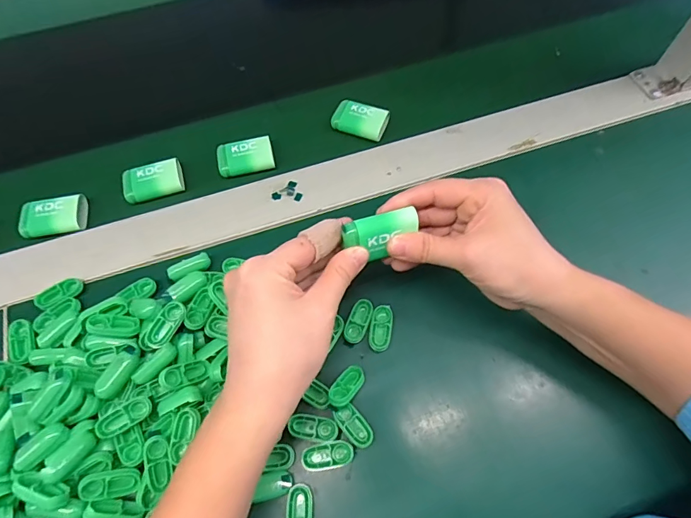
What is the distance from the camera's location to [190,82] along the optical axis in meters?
1.160

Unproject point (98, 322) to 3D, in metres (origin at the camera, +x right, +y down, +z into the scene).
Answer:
(-0.176, 0.045, 0.299)

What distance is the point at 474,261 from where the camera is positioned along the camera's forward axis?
0.259m

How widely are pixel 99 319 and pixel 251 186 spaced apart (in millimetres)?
165

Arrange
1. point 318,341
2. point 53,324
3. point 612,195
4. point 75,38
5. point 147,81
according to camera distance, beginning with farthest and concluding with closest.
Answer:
point 147,81 → point 75,38 → point 612,195 → point 53,324 → point 318,341

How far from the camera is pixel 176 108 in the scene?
120.6cm

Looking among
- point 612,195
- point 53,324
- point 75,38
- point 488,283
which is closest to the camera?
point 488,283

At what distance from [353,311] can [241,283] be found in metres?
0.111

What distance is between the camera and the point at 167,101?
3.857ft

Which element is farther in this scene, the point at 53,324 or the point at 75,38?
the point at 75,38

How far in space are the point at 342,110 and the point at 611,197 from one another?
262 mm

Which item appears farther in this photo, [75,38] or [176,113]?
[176,113]

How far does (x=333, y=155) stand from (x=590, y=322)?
25.7 centimetres

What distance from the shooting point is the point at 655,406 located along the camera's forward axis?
0.282 m

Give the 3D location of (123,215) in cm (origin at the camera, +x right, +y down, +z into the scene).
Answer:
(-19.7, -3.9, 37.3)

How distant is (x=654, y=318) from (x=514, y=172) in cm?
19.1

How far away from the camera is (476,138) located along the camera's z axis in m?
0.401

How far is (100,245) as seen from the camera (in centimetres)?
35.1

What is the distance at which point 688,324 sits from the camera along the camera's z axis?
25.3 cm

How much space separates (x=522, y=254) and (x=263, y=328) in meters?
0.158

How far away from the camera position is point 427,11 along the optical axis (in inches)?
30.04

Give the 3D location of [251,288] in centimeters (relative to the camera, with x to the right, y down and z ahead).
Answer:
(-5.2, 1.6, 23.2)

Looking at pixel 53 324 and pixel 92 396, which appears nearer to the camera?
pixel 92 396
